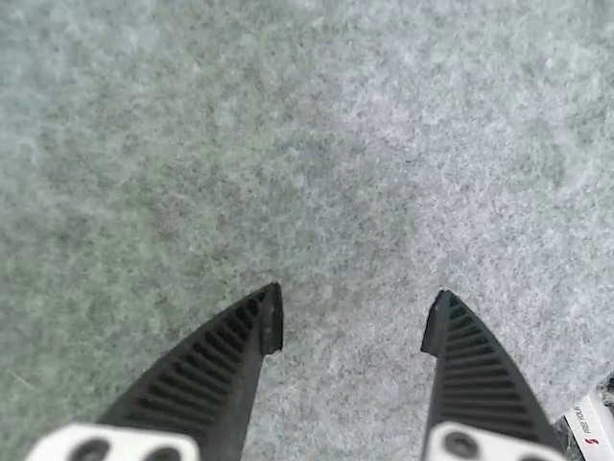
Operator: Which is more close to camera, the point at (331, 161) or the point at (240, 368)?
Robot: the point at (240, 368)
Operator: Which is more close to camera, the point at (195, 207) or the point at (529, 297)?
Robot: the point at (195, 207)
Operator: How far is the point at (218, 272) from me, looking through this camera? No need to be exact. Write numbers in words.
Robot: thirteen centimetres
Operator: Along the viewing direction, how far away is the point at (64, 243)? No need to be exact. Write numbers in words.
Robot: twelve centimetres
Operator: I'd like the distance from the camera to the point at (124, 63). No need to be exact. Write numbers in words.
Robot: twelve centimetres
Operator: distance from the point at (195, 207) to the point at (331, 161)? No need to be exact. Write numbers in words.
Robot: four centimetres
